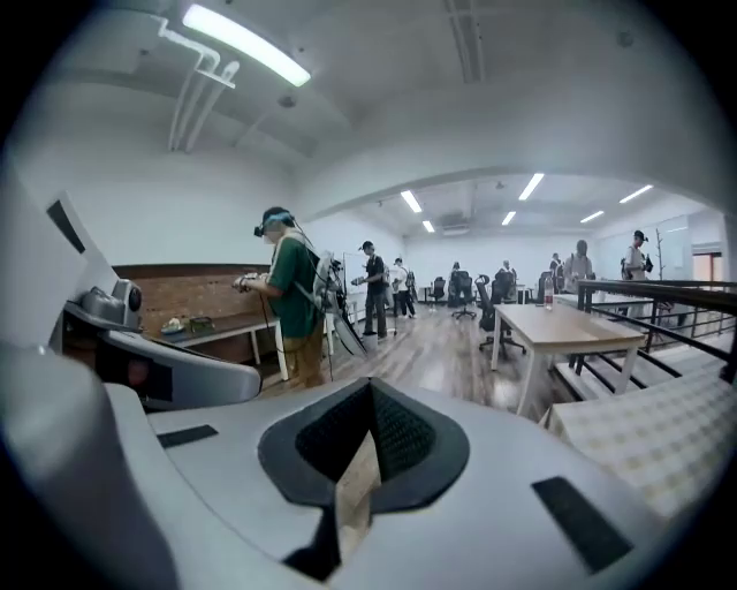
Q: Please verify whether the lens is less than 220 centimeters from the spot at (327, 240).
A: Nope
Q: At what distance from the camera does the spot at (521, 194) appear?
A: Close to 286.0 centimeters.
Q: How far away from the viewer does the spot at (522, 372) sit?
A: Around 149.1 centimeters.
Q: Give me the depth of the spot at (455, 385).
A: Roughly 156.8 centimeters.
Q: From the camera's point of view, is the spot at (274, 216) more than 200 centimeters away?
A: Nope
